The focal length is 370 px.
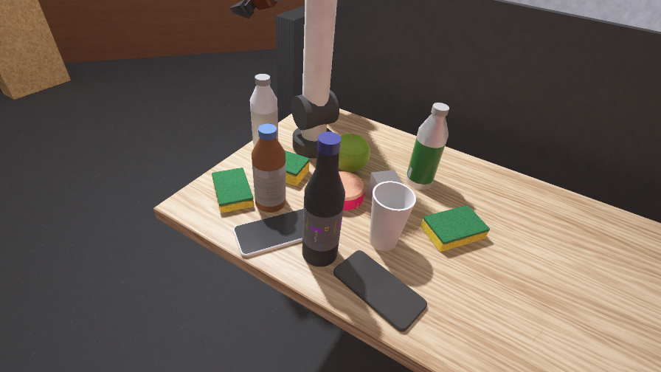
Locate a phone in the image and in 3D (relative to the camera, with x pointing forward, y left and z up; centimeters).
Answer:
[269,233], at (63.5, 10.6, -8.3)

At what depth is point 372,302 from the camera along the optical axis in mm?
548

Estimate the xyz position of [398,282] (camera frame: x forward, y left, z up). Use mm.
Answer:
(579, -108, -152)

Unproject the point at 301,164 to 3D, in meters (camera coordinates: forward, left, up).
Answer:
(0.748, 0.060, 0.044)

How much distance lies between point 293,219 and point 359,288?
0.179 meters

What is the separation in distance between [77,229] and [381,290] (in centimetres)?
175.2

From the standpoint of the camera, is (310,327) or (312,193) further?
(310,327)

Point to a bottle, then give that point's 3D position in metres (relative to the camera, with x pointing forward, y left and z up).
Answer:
(323, 204), at (0.509, 0.010, -0.026)

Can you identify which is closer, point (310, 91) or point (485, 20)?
point (310, 91)

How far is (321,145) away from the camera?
1.532ft

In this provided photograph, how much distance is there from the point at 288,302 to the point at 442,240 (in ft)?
3.489

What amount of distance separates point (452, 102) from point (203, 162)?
5.456 feet

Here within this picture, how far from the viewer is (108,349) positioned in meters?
1.345

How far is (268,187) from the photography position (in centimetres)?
64.4

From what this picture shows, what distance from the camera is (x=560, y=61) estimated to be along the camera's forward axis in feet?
2.596

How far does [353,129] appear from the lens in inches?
36.58

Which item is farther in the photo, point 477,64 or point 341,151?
point 477,64

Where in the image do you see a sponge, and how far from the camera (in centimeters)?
[454, 227], 65.3 centimeters

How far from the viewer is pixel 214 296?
1.540 metres

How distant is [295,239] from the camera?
2.065ft
